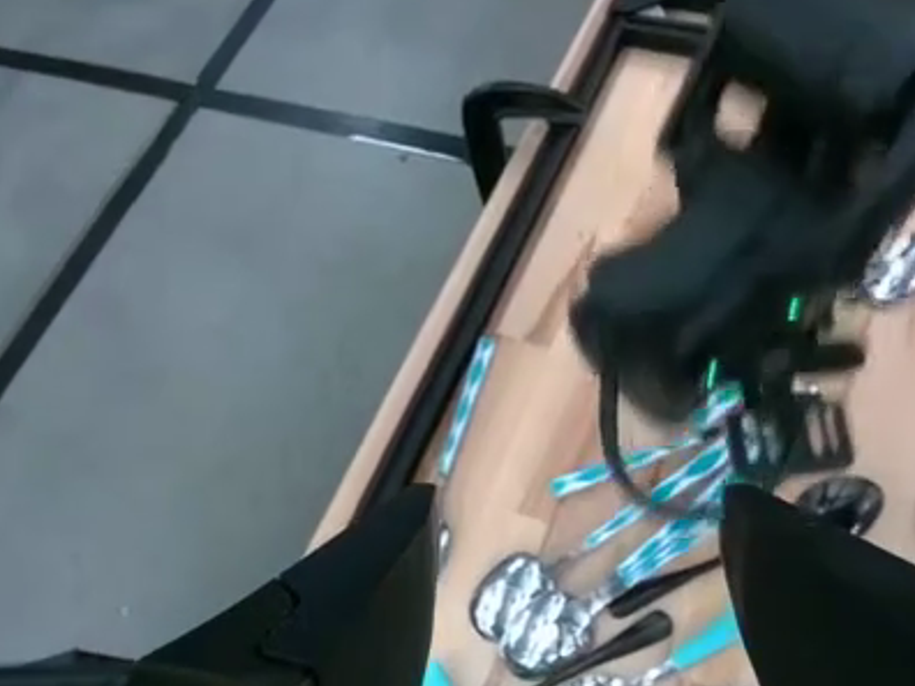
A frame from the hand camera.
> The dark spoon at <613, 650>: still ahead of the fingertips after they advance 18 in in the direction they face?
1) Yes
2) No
2) No
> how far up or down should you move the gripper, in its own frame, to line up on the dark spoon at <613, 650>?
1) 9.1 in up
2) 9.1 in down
2) 9.1 in down
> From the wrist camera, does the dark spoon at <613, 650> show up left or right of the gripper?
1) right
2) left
1) right
